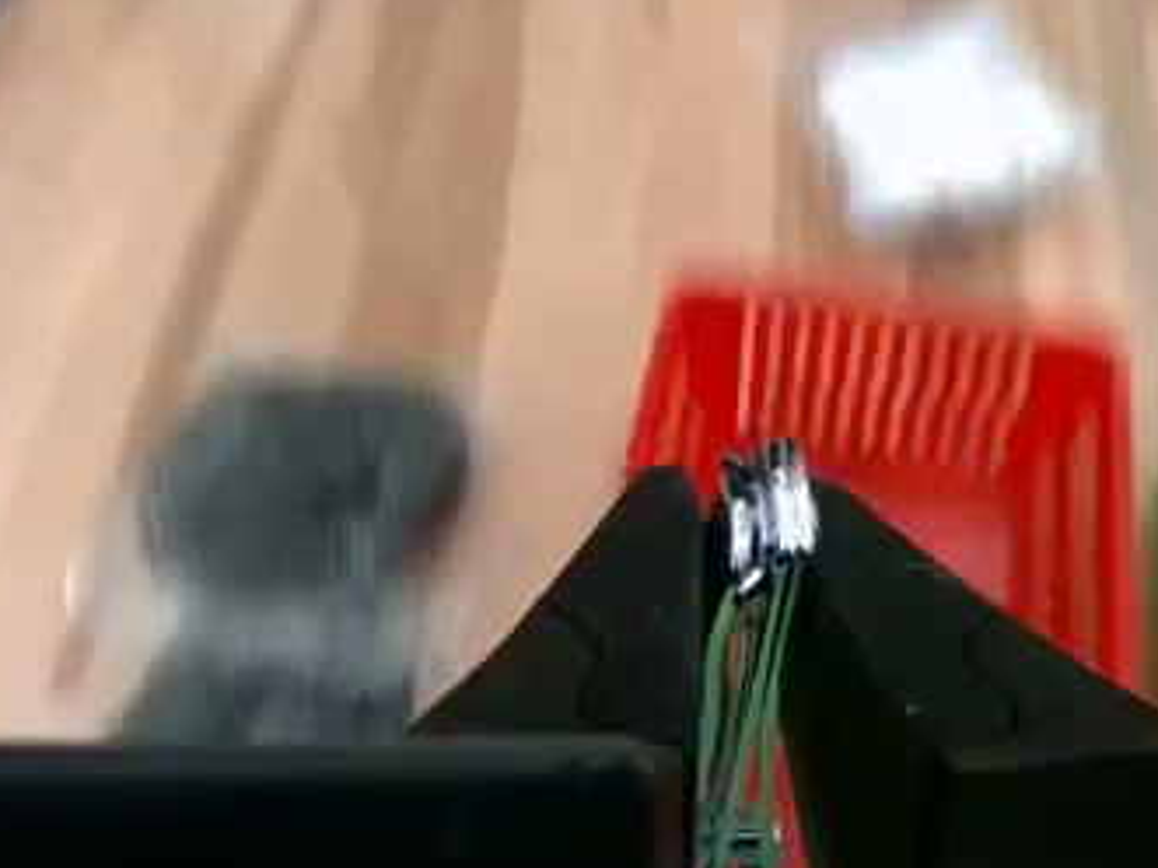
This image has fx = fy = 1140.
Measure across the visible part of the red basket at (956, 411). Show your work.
Real span ≈ 12.0 cm
Edges: (667, 315), (1132, 519)
Span in the image = √((1132 − 667)² + (519 − 315)²) = 508 px
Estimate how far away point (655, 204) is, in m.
0.384
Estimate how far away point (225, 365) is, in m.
0.358
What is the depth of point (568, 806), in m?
0.036
